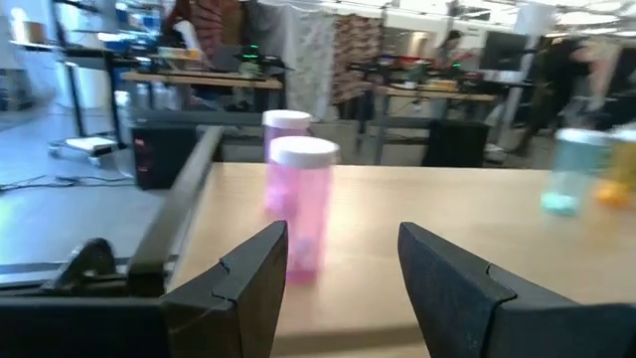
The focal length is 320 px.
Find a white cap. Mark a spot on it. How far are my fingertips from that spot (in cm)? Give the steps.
Where the fingertips would meet: at (349, 237), depth ≈ 11.0 cm
White cap: at (279, 118), depth ≈ 18.4 cm
Ahead = object depth - fingertip depth = 18.4 - 11.0 = 7.4 cm
Right of the fingertips ≈ -3.3 cm
Down from the fingertips ≈ -5.5 cm
Straight-line distance = √(ahead² + right² + down²) = √(7.4² + (-3.3)² + (-5.5)²) = 9.8 cm
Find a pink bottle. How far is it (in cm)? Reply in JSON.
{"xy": [303, 157], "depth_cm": 14.1}
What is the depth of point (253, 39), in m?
4.18
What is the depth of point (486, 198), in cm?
27.4
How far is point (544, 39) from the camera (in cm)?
351.4
